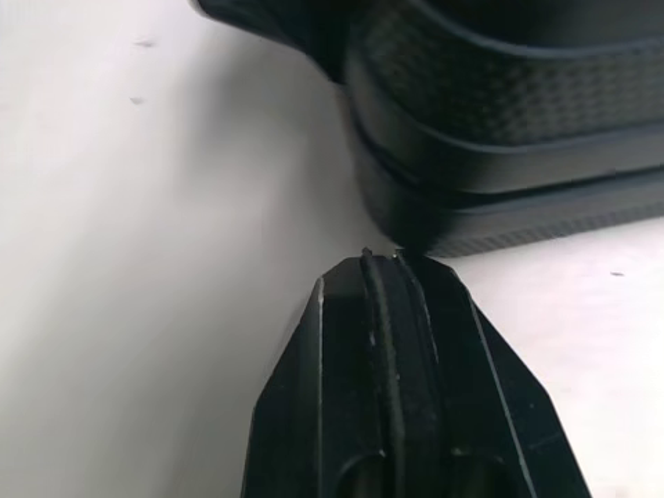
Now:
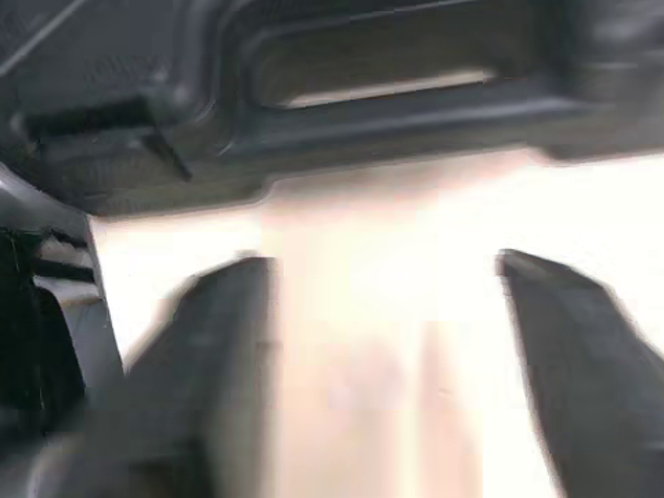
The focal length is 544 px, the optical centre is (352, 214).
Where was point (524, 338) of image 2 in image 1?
on the gripper
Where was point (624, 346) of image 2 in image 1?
on the gripper
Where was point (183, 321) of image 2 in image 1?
on the gripper
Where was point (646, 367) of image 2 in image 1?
on the gripper
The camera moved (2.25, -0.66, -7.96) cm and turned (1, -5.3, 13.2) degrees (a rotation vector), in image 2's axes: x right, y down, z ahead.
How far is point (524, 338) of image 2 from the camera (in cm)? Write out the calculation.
Same point in image 1: it moves with the camera, so can't triangulate
Estimated depth ≈ 9.2 cm
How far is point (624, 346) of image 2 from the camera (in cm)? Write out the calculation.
Same point in image 1: it moves with the camera, so can't triangulate
Estimated depth ≈ 6.7 cm
